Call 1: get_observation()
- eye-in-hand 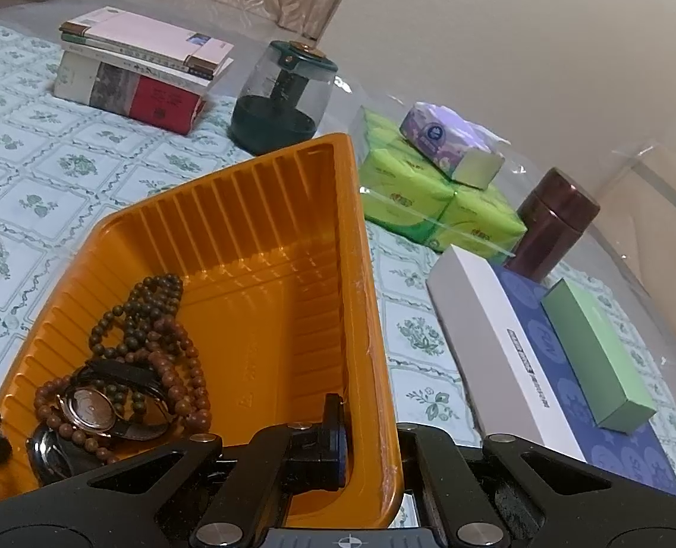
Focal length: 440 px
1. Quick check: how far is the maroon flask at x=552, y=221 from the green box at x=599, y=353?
29.5 cm
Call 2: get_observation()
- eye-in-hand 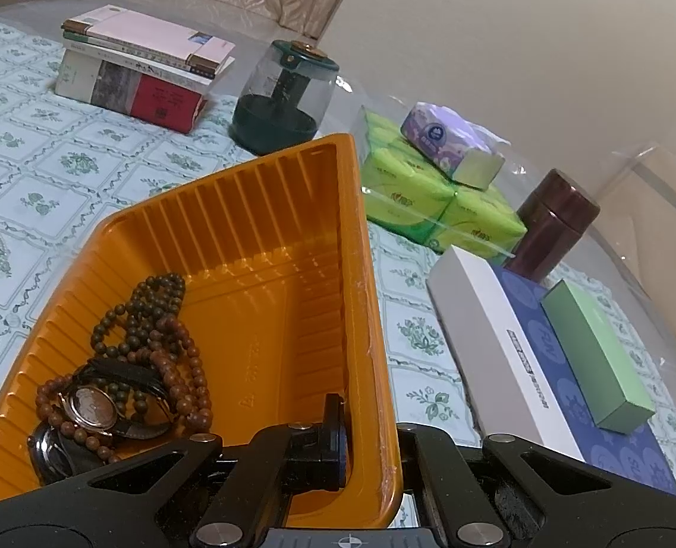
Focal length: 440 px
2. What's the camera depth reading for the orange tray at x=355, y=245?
16.5 cm
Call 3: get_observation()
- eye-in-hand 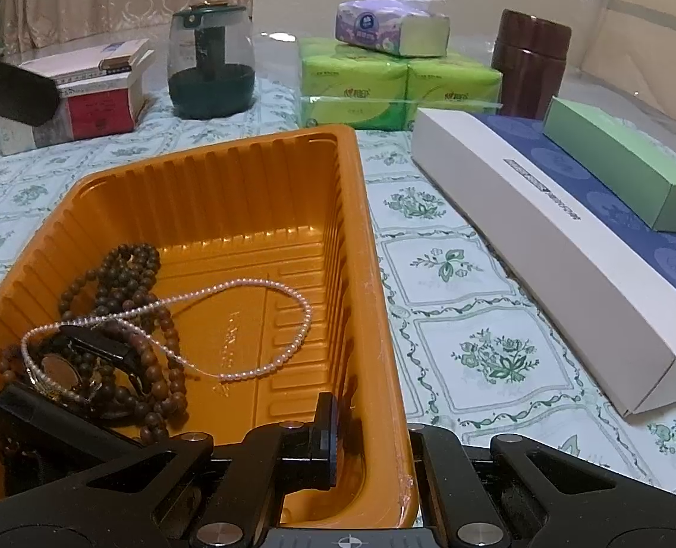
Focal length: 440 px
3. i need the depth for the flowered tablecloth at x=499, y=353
25.3 cm
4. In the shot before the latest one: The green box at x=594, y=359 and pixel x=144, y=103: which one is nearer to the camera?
The green box at x=594, y=359
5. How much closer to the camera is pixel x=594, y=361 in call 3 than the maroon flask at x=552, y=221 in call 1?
40.8 cm
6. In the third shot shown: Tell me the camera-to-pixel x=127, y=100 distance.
51.2 cm
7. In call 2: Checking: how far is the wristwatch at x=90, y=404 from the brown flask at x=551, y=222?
66.3 cm
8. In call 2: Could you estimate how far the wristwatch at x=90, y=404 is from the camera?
20.2 cm
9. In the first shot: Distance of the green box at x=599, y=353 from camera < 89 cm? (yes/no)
Yes
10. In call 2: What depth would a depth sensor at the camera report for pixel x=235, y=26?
141.3 cm
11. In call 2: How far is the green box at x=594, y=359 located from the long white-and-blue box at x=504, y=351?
12.3 cm
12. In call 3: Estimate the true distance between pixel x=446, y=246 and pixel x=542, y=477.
27.8 cm
